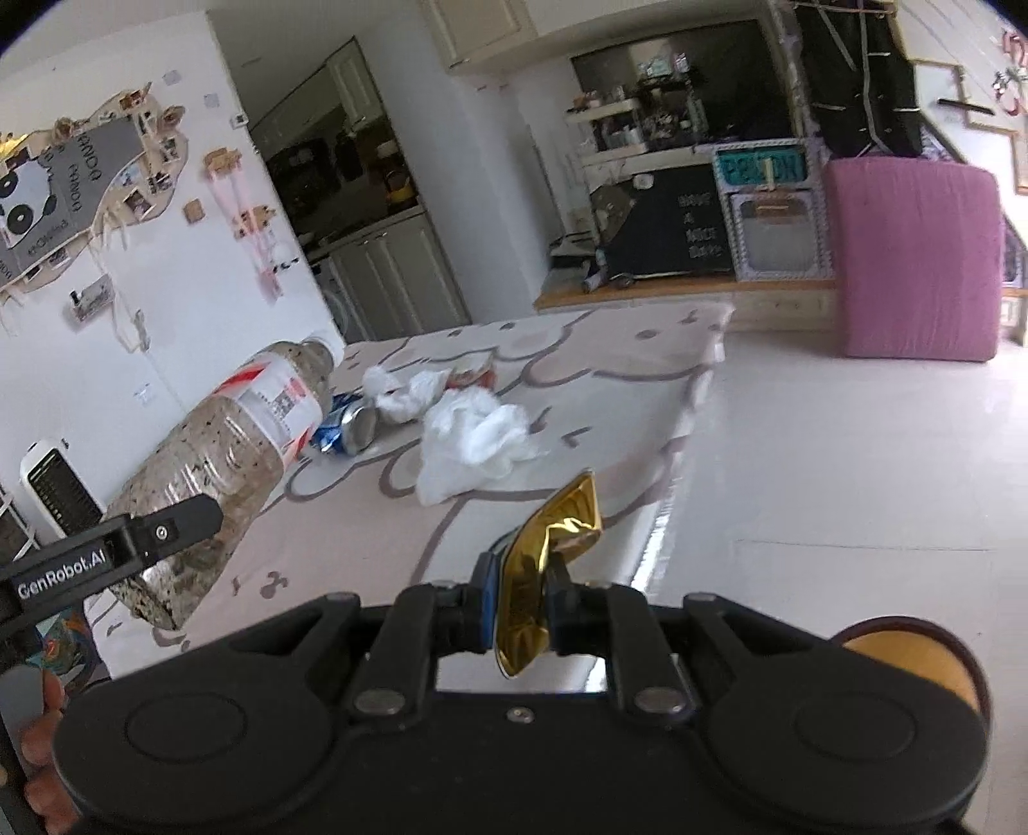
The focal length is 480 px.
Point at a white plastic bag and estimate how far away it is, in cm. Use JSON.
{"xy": [473, 442], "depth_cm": 38.1}
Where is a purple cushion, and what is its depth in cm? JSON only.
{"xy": [904, 308], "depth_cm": 129.8}
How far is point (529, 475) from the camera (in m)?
0.394
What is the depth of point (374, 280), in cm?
273.6
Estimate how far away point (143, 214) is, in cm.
86.3
